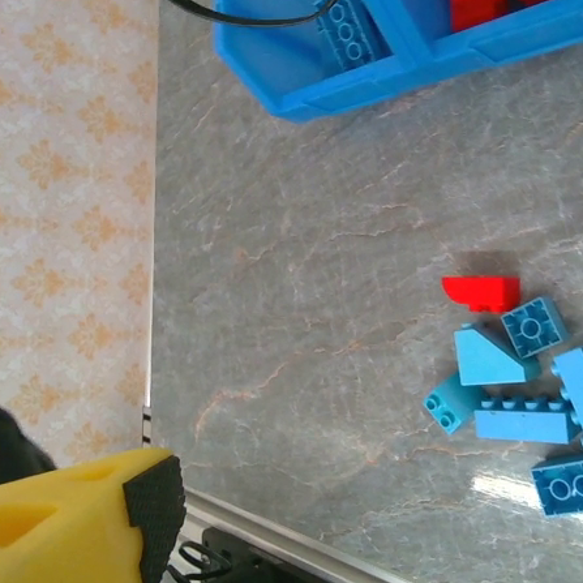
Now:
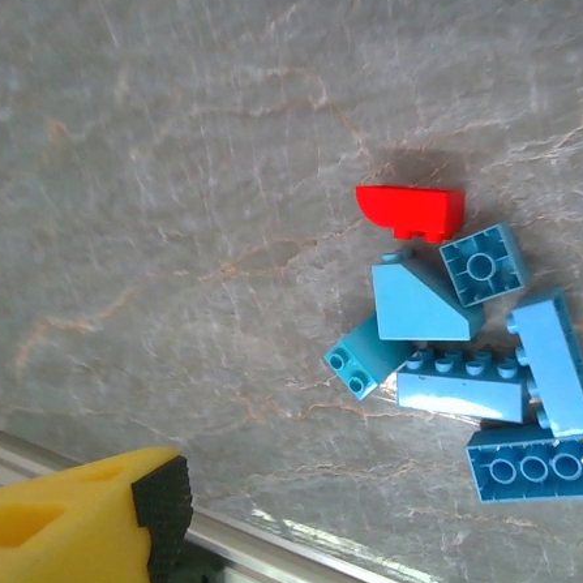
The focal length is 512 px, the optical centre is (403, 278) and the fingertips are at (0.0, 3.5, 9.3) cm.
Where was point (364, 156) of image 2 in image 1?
[448, 258]
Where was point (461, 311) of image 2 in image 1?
[518, 361]
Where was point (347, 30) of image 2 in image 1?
[434, 177]
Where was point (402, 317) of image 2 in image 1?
[477, 368]
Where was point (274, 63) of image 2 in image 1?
[387, 201]
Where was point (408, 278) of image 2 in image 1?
[480, 339]
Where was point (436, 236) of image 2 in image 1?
[498, 308]
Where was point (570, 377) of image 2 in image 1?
out of view
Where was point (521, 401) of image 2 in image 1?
[566, 426]
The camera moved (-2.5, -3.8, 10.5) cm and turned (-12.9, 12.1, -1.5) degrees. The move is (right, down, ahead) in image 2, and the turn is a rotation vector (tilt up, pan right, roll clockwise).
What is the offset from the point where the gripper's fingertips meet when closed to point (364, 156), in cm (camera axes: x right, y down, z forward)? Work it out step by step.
Same point in image 1: (448, 258)
Lens distortion: small
Without the rotation = (448, 258) rotated by (12.9, -12.1, 1.5) degrees = (341, 139)
Parallax in x = 341 - 364 = -23 px
Pixels from centre = 341 - 403 = -62 px
Depth = (focal length * move right - pixels from centre * move ahead) / parallax = (512 * (-2.5) - (-62) * 10.5) / (-23) = (-1280 - (-651)) / (-23) = -629 / (-23) = 27.3 cm
Right of the camera = (x - centre x) * depth / focal length = (364 - 403) * 27.3 / 512 = -2.1 cm
Down from the camera = (y - centre y) * depth / focal length = (156 - 278) * 27.3 / 512 = -6.5 cm
From the fingertips = (right, down, depth) - fingertips = (-2.1, -6.5, 27.3) - (0.0, 3.5, 9.3) = (-2.1, -10.0, 18.0) cm
Between the fingers? no
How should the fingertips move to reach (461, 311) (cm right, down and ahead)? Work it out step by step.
Same point in image 1: (518, 361)
Lens distortion: small
Without the rotation = (518, 361) rotated by (12.9, -12.1, 1.5) degrees = (406, 245)
Parallax in y = 245 - 311 = -66 px
Pixels from centre = 245 - 278 = -33 px
Depth = (focal length * move down - pixels from centre * move ahead) / parallax = (512 * (-3.8) - (-33) * 10.5) / (-66) = (-1945.6 - (-346.5)) / (-66) = -1599.1 / (-66) = 24.2 cm
Right of the camera = (x - centre x) * depth / focal length = (461 - 403) * 24.2 / 512 = 2.7 cm
Down from the camera = (y - centre y) * depth / focal length = (311 - 278) * 24.2 / 512 = 1.6 cm
From the fingertips = (right, down, depth) - fingertips = (2.7, 1.6, 24.2) - (0.0, 3.5, 9.3) = (2.7, -1.9, 14.9) cm
Between the fingers? no
